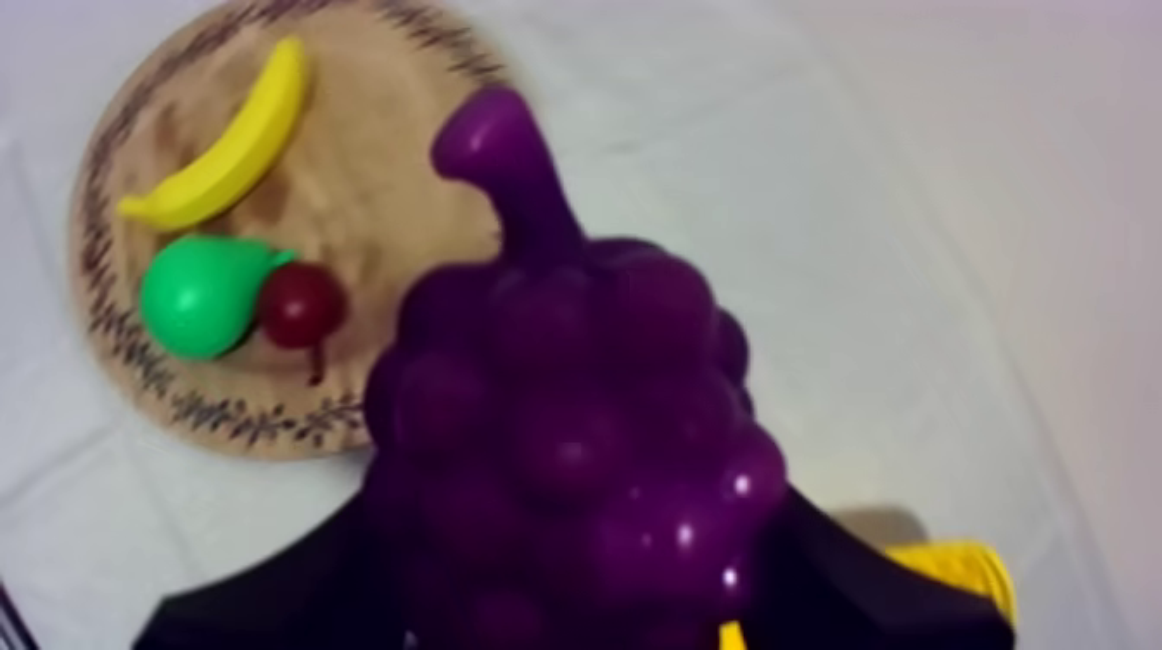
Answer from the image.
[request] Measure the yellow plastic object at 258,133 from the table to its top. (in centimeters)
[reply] 3.1cm
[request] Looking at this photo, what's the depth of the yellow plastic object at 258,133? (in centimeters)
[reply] 32.8cm
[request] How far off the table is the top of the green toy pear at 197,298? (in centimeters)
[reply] 5.6cm
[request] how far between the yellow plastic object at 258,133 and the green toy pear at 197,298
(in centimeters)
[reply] 10.1cm
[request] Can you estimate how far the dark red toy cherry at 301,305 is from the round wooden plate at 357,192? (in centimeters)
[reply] 8.7cm
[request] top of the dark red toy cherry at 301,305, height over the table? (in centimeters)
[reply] 4.3cm
